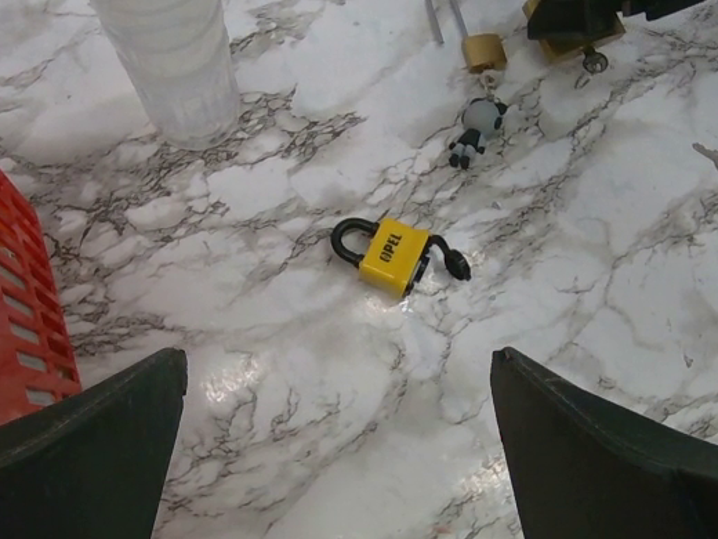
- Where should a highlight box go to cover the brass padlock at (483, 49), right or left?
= right
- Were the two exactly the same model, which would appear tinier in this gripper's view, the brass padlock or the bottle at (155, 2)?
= the brass padlock
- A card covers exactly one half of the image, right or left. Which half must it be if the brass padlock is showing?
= left
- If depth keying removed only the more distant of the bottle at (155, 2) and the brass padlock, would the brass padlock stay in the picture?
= no
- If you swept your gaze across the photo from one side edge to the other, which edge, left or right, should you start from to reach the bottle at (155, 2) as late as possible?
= right
